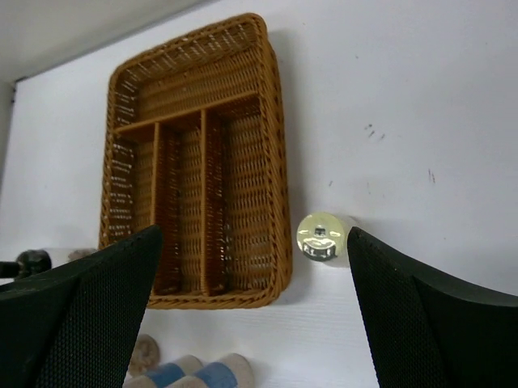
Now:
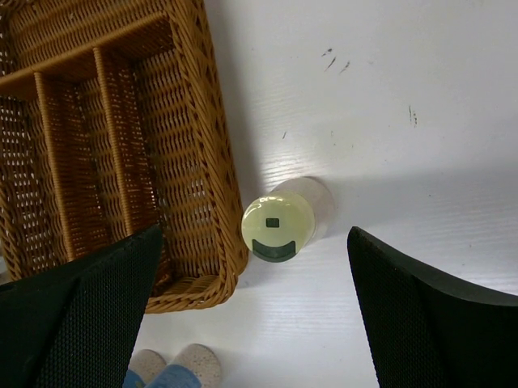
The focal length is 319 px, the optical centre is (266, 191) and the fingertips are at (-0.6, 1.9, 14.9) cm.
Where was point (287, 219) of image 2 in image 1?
[331, 230]
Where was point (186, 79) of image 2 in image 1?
[265, 134]
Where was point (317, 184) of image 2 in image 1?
[353, 221]
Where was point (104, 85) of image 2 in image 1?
[204, 134]
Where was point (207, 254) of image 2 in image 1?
[258, 272]
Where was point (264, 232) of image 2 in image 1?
[313, 238]
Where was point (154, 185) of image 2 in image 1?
[224, 212]
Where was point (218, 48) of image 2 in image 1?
[287, 118]
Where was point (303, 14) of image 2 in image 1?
[353, 100]
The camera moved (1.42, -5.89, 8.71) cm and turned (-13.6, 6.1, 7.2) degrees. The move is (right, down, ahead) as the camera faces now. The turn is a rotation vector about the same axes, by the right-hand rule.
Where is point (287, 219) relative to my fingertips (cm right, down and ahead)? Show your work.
Match in image 1: (331, 230)
Lens distortion: small
Corrected for the turn = (331, 230) rotated by (13.6, -6.1, -7.2) degrees = (296, 148)
Parallax in y = 148 − 219 = -71 px
Pixels from centre = 148 − 191 = -43 px
Depth = (focal length × move down − pixels from centre × move ahead) ÷ parallax = (319 × (-5.89) − (-43) × 8.71) ÷ (-71) = (-1878.91 − (-374.53)) ÷ (-71) = -1504.38 ÷ (-71) = 21.2 cm
Right of the camera = (x − centre x) × depth ÷ focal length = (287 − 266) × 21.2 ÷ 319 = 1.4 cm
Down from the camera = (y − centre y) × depth ÷ focal length = (219 − 191) × 21.2 ÷ 319 = 1.9 cm
Offset = (right, down, depth) − fingertips = (1.4, 1.9, 21.2) − (-0.6, 1.9, 14.9) = (2.0, 0.0, 6.3) cm
Between the fingers? no
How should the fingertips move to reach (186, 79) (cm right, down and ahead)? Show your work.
Match in image 1: (265, 134)
Lens distortion: small
Corrected for the turn = (265, 134) rotated by (13.6, -6.1, -7.2) degrees = (217, 53)
Parallax in x = 217 − 186 = 31 px
Pixels from centre = 217 − 266 = -49 px
Depth = (focal length × move right − pixels from centre × move ahead) ÷ parallax = (319 × 1.42 − (-49) × 8.71) ÷ 31 = (452.98 − (-426.79)) ÷ 31 = 879.77 ÷ 31 = 28.4 cm
Right of the camera = (x − centre x) × depth ÷ focal length = (186 − 266) × 28.4 ÷ 319 = -7.1 cm
Down from the camera = (y − centre y) × depth ÷ focal length = (79 − 191) × 28.4 ÷ 319 = -10.0 cm
Offset = (right, down, depth) − fingertips = (-7.1, -10.0, 28.4) − (-0.6, 1.9, 14.9) = (-6.5, -11.9, 13.5) cm
Between the fingers? no
